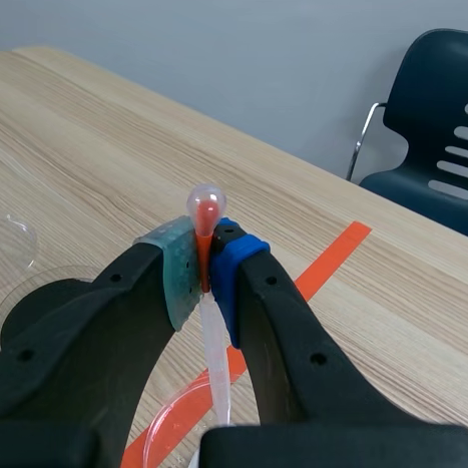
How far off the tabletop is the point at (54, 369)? 0.183 m
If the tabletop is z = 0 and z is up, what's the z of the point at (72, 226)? 0.000 m
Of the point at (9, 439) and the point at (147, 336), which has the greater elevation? the point at (9, 439)
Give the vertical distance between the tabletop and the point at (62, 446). 0.195 m
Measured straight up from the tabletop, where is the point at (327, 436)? 0.199 m
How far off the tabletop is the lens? 0.243 m
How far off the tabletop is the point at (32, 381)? 0.185 m
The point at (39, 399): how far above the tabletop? 0.183 m
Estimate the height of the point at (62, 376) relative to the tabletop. 0.181 m
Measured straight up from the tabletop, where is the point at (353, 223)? 0.000 m
